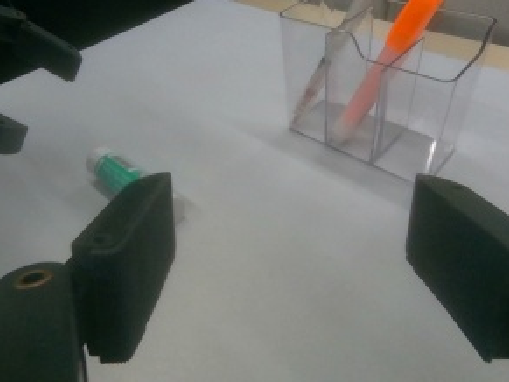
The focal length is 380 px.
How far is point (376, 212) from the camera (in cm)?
25.9
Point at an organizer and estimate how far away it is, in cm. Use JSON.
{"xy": [404, 135], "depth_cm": 25.3}
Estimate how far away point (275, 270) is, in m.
0.234
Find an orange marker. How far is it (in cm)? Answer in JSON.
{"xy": [418, 11], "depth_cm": 24.1}
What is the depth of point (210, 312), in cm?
21.8
